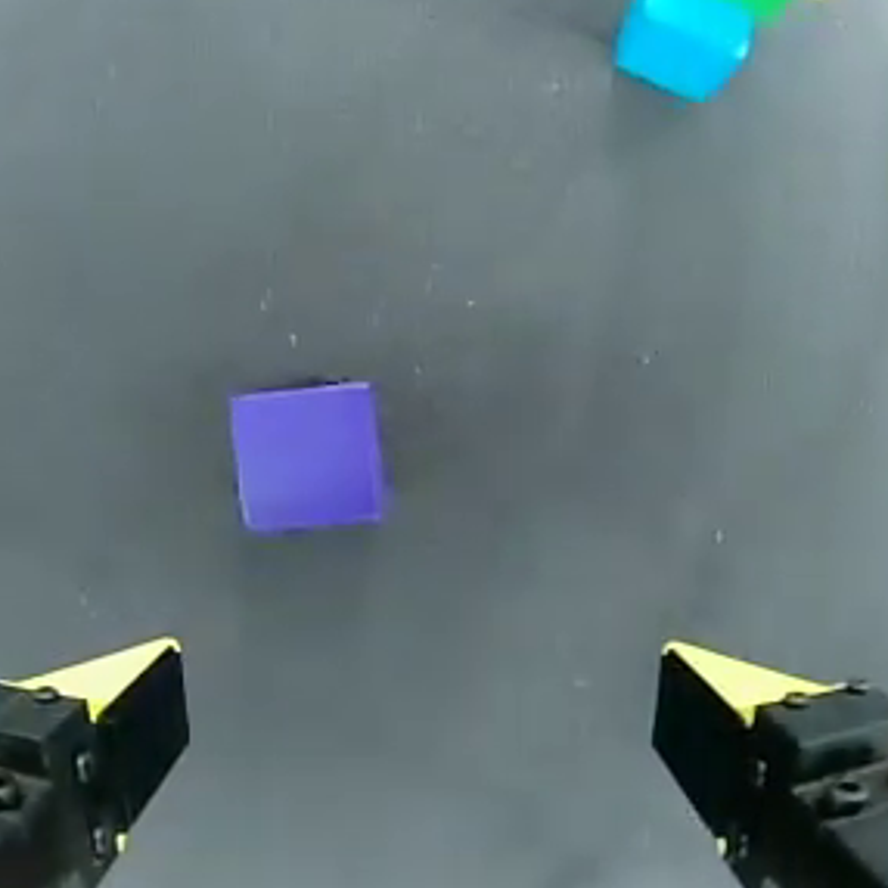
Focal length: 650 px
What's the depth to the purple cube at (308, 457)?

14.0 centimeters

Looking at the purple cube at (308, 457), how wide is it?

3.1 centimeters

